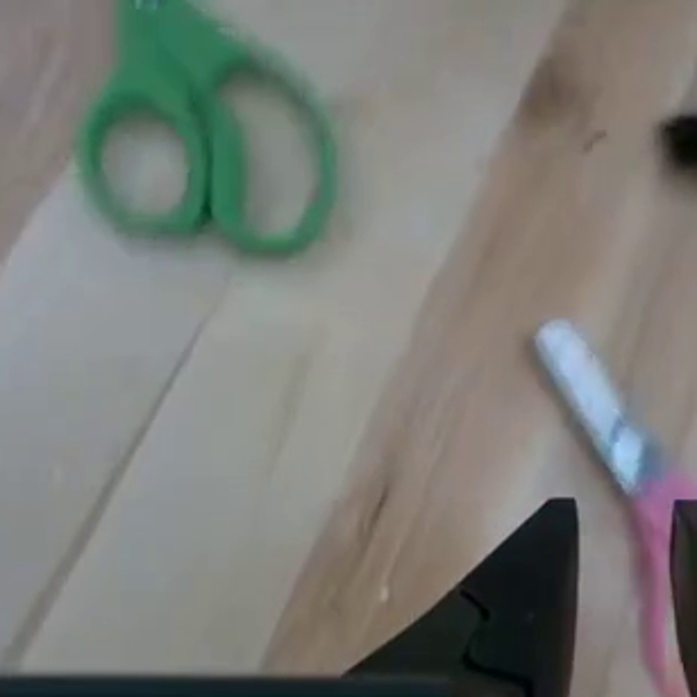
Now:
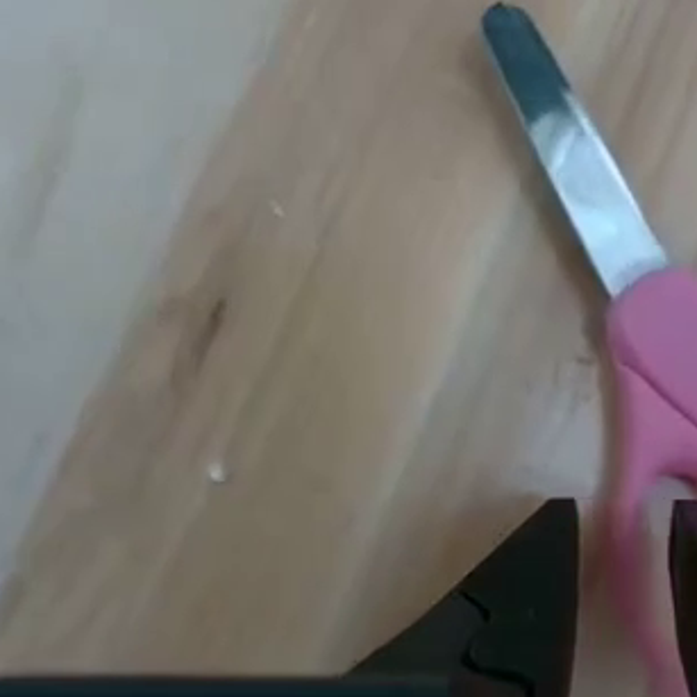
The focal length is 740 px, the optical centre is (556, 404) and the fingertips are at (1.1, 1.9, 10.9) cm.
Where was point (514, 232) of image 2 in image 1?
[558, 450]
